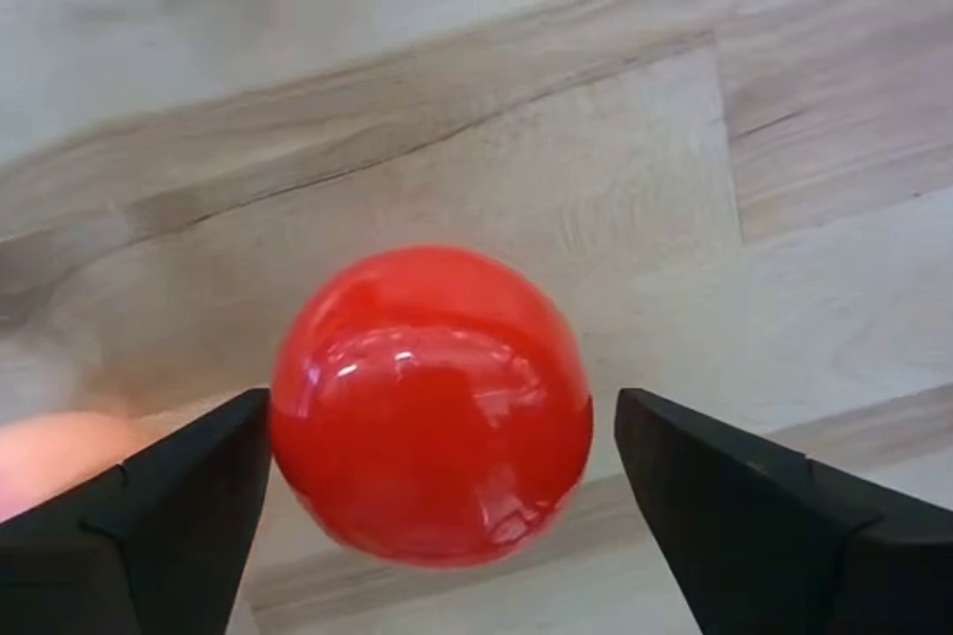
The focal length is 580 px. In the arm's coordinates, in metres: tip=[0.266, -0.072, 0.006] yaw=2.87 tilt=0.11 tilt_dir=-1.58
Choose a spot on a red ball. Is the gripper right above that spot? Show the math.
Red ball: pixel (435, 406)
Going straight down, the gripper lands at: (462, 415)
Error right in the image ≈ -0.005 m
Error up in the image ≈ 0.010 m
Image right, in the arm's axes = (cos(yaw), sin(yaw)) = (cos(2.87), sin(2.87)) = (-0.963, 0.268)
Image up, in the arm's axes = (-sin(yaw), cos(yaw)) = (-0.268, -0.963)
Move = error right · image right + error up · image up = -0.005 · (-0.963, 0.268) + 0.010 · (-0.268, -0.963) = (0.002, -0.011) m
Goal = tip + move = (0.266, -0.072) + (0.002, -0.011) = (0.268, -0.083) m
Distance to move = √(0.002² + (-0.011)²) = 0.011 m
Lined up (within 0.02 m)? 0.011 < 0.02, so yes
